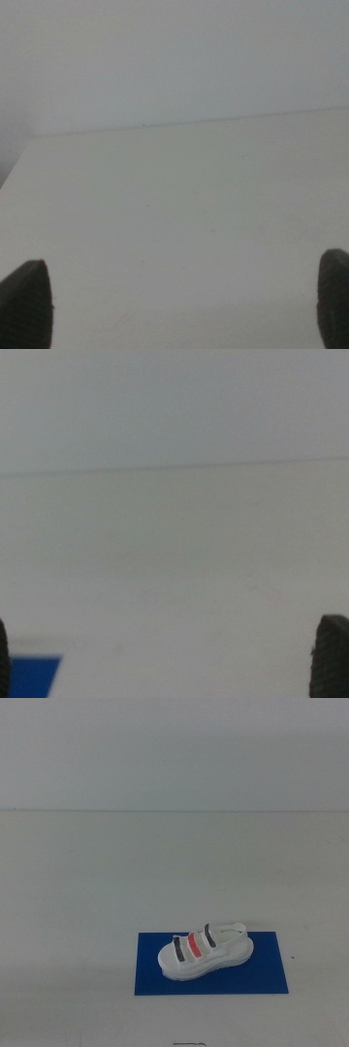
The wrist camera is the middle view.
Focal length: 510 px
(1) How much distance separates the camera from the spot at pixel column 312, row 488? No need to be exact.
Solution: 0.59 m
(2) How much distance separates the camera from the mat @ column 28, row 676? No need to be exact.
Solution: 0.40 m
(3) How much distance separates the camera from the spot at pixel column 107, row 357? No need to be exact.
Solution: 0.58 m
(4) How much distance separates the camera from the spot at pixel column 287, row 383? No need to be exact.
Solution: 0.59 m
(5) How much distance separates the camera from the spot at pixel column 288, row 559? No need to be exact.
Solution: 0.49 m
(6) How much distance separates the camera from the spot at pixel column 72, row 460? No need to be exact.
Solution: 0.66 m
